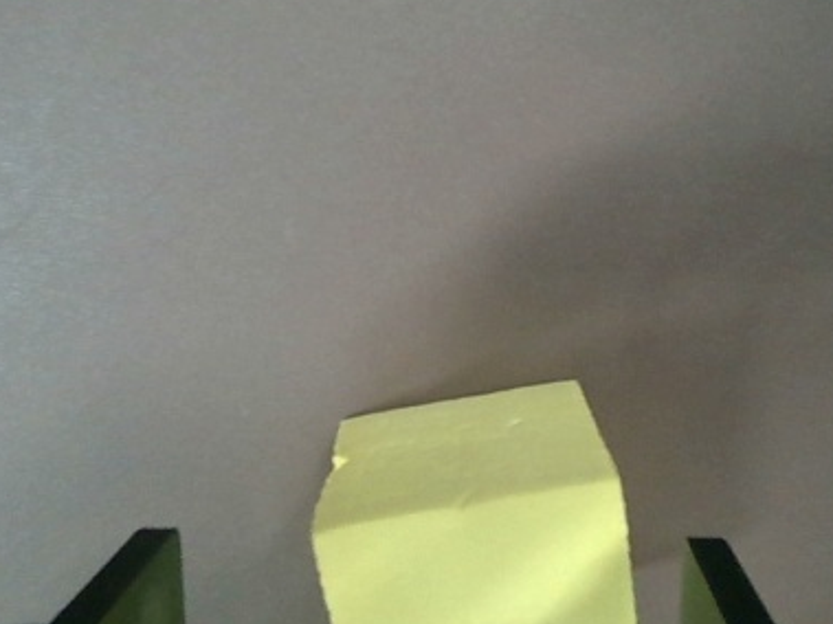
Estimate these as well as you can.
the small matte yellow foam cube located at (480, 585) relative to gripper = Right by 9 mm, down by 2 mm, forward by 2 mm
